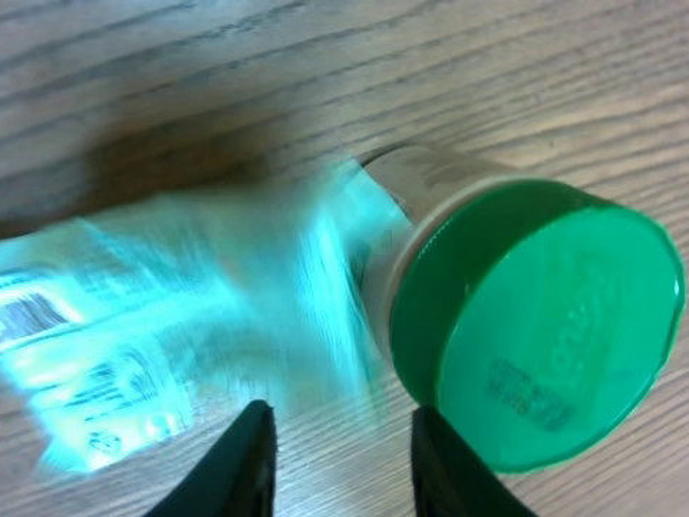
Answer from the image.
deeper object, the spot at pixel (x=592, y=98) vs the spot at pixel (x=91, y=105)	The spot at pixel (x=592, y=98).
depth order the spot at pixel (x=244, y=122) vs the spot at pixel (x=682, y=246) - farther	The spot at pixel (x=682, y=246).
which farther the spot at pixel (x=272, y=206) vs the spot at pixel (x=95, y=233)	The spot at pixel (x=272, y=206).
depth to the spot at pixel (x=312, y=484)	20 cm.
